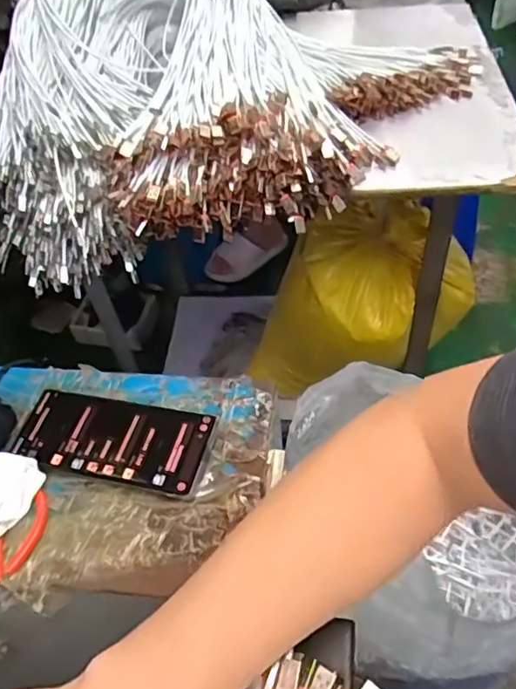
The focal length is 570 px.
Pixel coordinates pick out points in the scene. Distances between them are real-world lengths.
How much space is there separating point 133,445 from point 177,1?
738 mm

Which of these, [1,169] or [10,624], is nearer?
[10,624]

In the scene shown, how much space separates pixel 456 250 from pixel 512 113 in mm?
284

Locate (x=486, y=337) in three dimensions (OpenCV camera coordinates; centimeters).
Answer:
(67.8, -1.8, 166.8)

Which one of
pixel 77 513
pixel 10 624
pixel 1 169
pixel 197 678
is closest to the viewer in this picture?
pixel 197 678

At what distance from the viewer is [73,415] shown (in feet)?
1.584

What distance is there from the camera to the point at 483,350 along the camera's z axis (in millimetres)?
1661

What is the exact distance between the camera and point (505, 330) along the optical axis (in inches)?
65.54

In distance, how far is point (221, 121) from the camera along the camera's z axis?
0.630 meters

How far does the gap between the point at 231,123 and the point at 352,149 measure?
0.165 metres

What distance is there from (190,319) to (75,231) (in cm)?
82.9

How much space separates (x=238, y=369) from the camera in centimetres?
145.2

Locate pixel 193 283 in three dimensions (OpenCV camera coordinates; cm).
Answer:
(-19.0, -17.9, 169.4)

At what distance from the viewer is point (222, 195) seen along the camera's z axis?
0.643 m

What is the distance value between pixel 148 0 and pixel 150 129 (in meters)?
0.341

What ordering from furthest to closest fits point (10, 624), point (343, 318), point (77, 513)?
1. point (343, 318)
2. point (77, 513)
3. point (10, 624)

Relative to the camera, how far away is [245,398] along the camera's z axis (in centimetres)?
48.7

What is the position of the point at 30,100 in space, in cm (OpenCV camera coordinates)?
(-28.0, -29.9, 71.1)

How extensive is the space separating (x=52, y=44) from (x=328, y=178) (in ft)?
1.288

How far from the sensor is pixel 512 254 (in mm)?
1839

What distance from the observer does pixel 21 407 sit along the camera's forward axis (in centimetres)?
50.3

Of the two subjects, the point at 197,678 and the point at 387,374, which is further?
the point at 387,374

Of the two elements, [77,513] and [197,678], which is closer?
[197,678]
